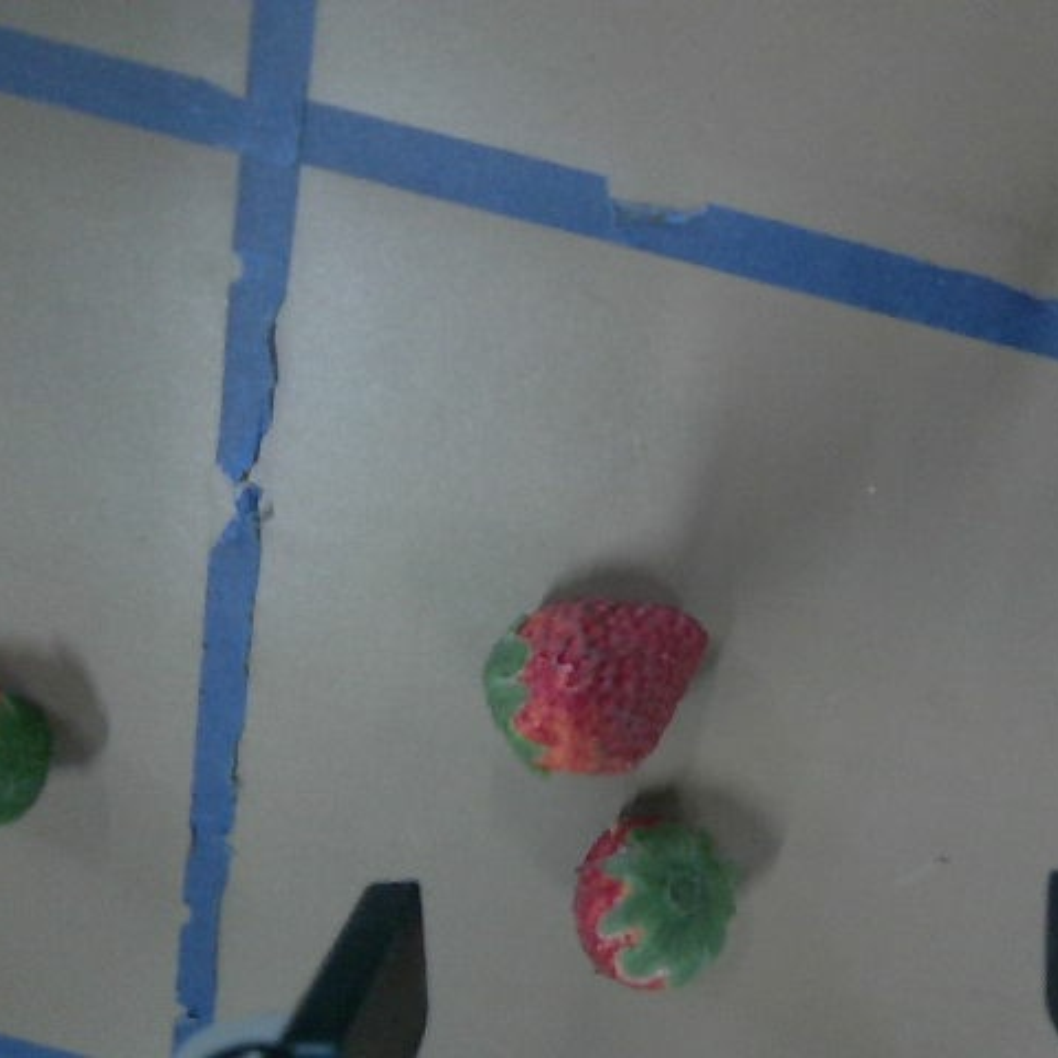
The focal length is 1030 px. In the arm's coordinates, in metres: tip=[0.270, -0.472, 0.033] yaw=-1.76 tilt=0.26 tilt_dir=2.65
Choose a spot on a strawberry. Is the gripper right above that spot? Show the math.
Strawberry: pixel (587, 682)
Spot straight below the gripper: (732, 746)
Error right in the picture ≈ -0.023 m
Error up in the picture ≈ 0.029 m
Picture right, in the arm's axes = (cos(yaw), sin(yaw)) = (cos(-1.76), sin(-1.76)) = (-0.188, -0.982)
Picture up, in the arm's axes = (-sin(yaw), cos(yaw)) = (0.982, -0.188)
Move = error right × picture right + error up × picture up = -0.023 × (-0.188, -0.982) + 0.029 × (0.982, -0.188) = (0.033, 0.017) m
Goal = tip + move = (0.270, -0.472) + (0.033, 0.017) = (0.303, -0.455) m
Distance to move = √(0.033² + 0.017²) = 0.037 m
Lined up (within 0.02 m)? 0.037 ≥ 0.02, so no
